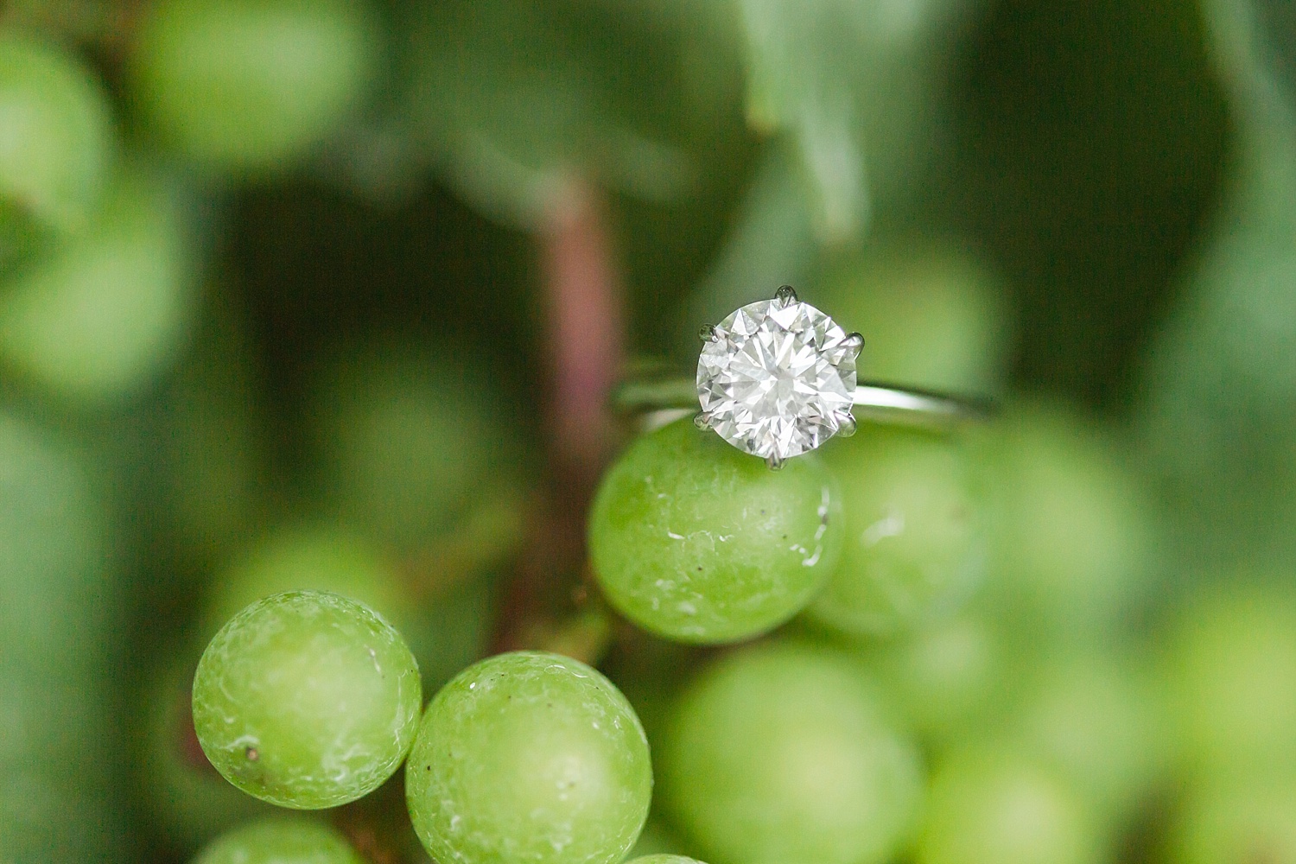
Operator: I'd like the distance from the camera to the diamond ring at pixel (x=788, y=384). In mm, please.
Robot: ~85 millimetres.
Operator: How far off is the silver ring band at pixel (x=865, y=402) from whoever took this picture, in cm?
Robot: ~9.1 centimetres.
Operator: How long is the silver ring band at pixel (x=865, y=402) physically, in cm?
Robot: ~1.9 centimetres.
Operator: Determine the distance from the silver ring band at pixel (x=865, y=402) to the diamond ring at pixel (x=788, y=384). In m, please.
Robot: ~0.008 metres.
